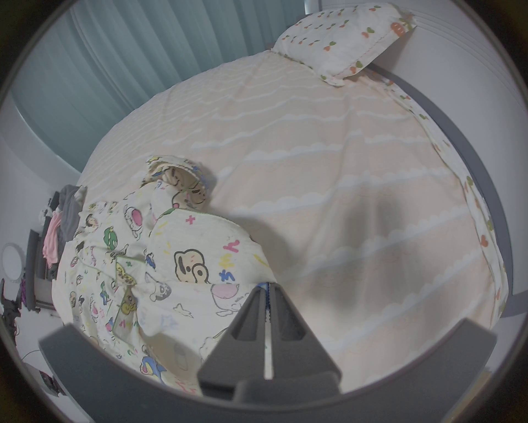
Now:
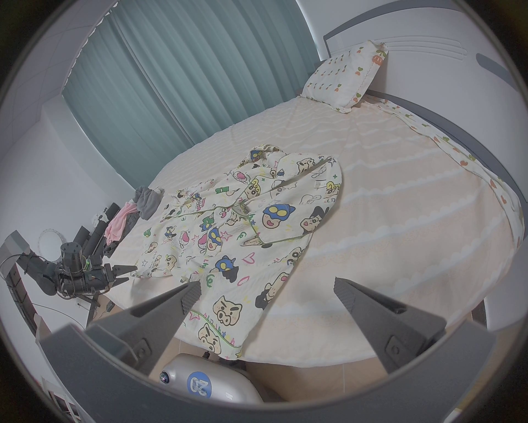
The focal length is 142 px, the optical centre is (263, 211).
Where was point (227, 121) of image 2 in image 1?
[174, 78]
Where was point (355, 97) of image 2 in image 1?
[354, 67]
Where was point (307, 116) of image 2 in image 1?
[272, 80]
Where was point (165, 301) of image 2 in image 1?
on the gripper
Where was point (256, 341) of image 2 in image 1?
out of view
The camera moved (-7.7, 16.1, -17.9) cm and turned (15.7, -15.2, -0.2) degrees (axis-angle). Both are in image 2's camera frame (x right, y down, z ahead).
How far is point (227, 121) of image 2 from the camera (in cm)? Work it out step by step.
Same point in image 1: (174, 78)
Lens distortion: too large to triangulate
Estimated depth ≈ 140.3 cm
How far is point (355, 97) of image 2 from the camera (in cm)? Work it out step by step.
Same point in image 1: (354, 67)
Lens distortion: too large to triangulate
Estimated depth ≈ 44.5 cm
